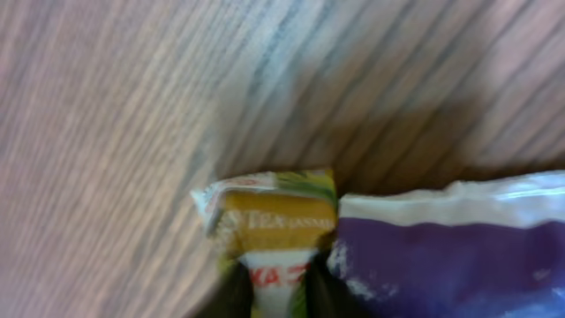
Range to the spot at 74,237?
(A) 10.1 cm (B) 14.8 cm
B
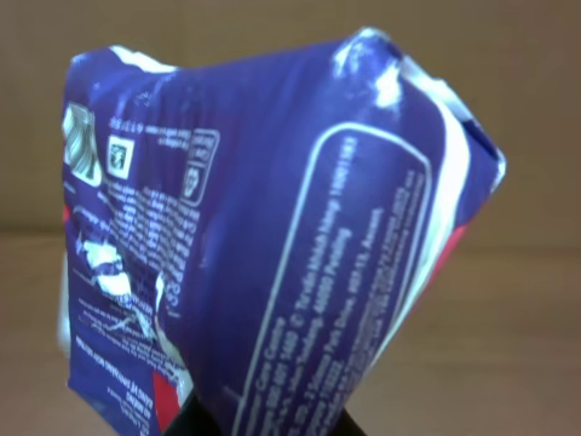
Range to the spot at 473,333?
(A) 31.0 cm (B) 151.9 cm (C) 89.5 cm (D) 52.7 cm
D
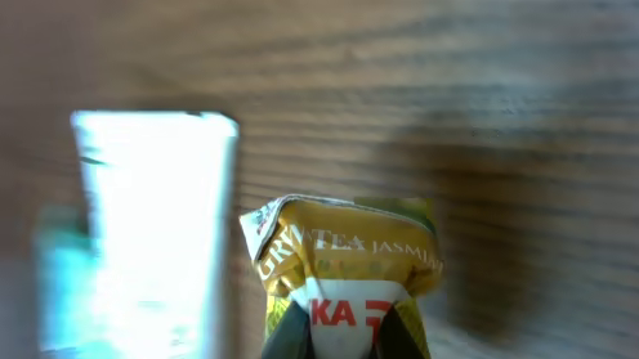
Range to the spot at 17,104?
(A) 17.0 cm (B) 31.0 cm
B
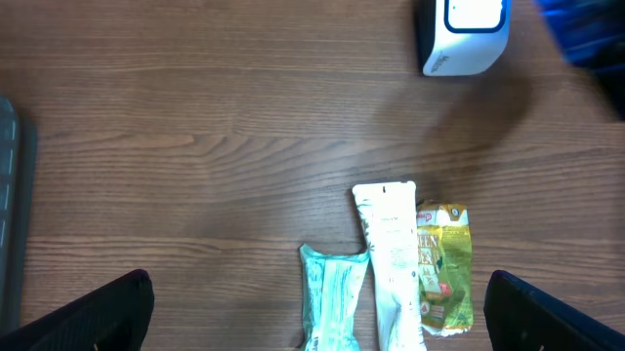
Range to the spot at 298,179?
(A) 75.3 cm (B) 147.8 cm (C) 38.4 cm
C
